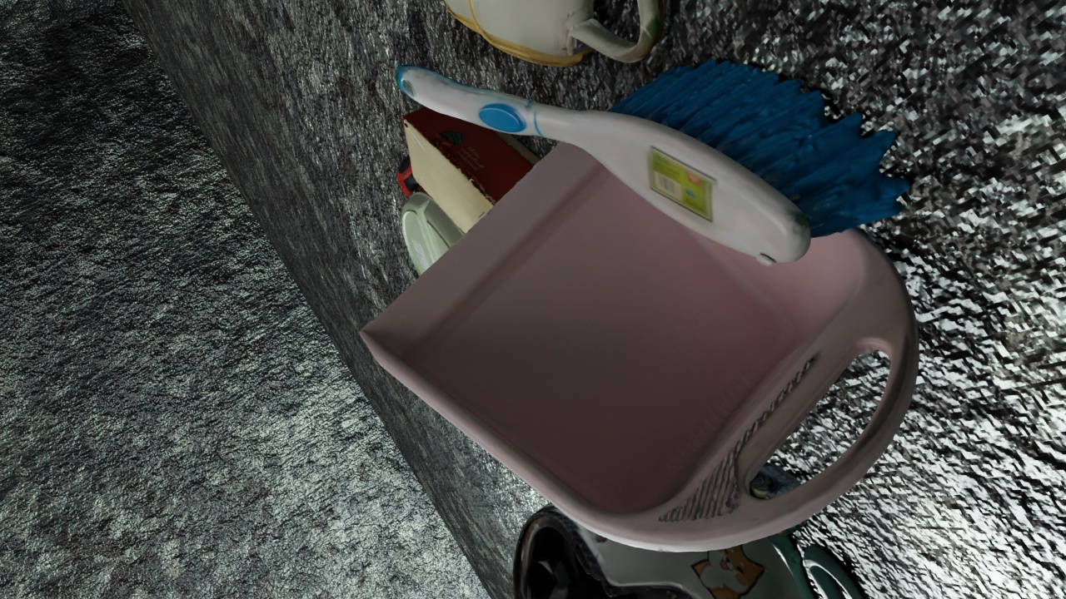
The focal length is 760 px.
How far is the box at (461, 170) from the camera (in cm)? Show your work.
Edge pixels: (404, 115), (495, 204)
Real size ≈ 11.4 cm
Size in pixels = √((495 − 404)² + (204 − 115)²) = 127 px
Distance = focal length × real size ÷ size in pixels = 760 × 11.4 ÷ 127 = 68.2 cm
